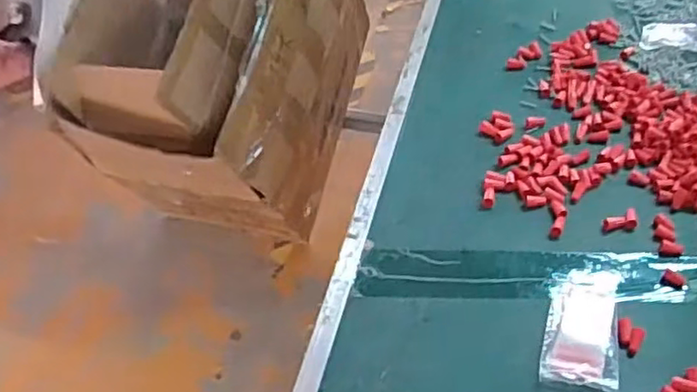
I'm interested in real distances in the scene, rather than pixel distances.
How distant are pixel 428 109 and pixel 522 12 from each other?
0.254m

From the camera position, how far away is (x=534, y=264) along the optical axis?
636 mm

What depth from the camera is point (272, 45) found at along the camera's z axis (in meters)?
1.366

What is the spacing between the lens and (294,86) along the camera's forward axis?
141.4 cm

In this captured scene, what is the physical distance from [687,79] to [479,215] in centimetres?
34.4

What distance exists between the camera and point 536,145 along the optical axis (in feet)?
2.424

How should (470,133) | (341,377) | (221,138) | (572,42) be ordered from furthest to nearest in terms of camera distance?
(221,138)
(572,42)
(470,133)
(341,377)

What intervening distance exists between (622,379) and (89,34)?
1244 millimetres

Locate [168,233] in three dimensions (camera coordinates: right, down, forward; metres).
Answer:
(-0.408, 0.094, 1.680)

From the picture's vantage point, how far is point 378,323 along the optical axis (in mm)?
600

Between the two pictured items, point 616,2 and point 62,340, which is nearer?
point 616,2

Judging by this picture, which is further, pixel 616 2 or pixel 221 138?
pixel 221 138

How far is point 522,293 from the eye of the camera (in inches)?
24.11

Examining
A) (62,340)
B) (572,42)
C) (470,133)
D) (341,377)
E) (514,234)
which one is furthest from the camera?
(62,340)

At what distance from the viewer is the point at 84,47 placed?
4.694ft

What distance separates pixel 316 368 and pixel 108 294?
47.22 inches

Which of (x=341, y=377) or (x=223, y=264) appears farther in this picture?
(x=223, y=264)

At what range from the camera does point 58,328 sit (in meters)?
1.631

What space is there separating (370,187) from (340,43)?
94.1 cm

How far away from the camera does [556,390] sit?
0.528 meters

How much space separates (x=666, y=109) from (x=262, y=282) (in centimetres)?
105.3

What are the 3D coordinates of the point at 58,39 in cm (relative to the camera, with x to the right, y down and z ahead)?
(-51.4, -27.7, 139.2)

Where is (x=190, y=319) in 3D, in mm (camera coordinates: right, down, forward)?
(-344, 282, 1572)
